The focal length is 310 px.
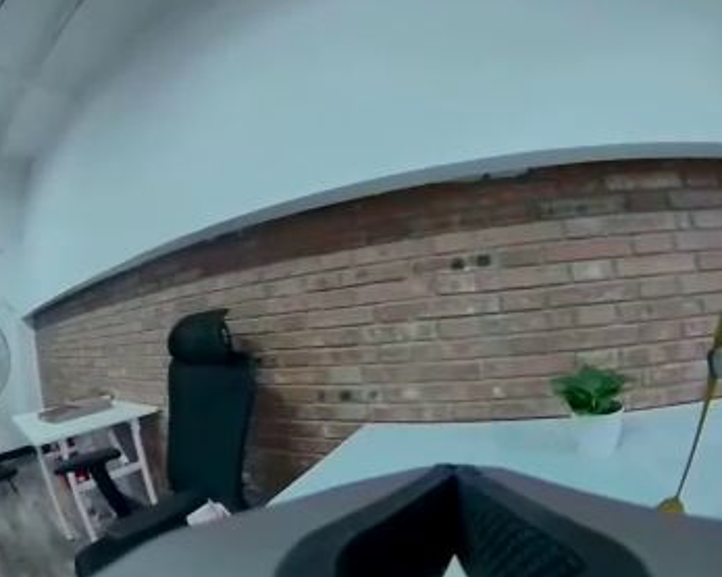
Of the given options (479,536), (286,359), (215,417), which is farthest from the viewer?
(286,359)

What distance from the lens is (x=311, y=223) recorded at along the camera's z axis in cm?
104.5

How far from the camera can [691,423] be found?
0.405 m

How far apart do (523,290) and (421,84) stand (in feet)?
2.009

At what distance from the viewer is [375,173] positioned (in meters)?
0.794

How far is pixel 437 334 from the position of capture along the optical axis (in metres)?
0.830

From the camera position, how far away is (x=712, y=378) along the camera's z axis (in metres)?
0.114

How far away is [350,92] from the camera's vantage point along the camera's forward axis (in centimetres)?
85.0

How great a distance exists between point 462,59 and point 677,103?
559mm

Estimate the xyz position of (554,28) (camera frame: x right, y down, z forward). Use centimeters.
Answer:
(44.9, -71.1, 59.4)

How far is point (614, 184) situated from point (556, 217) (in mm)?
191

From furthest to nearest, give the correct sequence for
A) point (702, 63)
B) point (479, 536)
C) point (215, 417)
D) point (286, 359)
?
point (286, 359)
point (215, 417)
point (702, 63)
point (479, 536)

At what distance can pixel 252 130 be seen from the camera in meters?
1.015

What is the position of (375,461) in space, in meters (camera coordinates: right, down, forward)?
(0.017, 0.382, 0.648)

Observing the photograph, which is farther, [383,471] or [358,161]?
[358,161]

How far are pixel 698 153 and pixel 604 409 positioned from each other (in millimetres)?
704

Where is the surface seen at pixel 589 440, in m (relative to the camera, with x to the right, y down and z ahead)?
(0.418, 0.293, 0.446)

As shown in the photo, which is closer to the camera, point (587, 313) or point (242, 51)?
point (587, 313)

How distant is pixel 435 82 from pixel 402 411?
909 millimetres

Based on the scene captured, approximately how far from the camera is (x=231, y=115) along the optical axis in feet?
3.530

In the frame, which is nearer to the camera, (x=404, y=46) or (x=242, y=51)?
(x=404, y=46)

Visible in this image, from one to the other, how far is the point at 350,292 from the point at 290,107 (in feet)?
1.996

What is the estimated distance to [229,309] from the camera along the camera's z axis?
1.199 metres
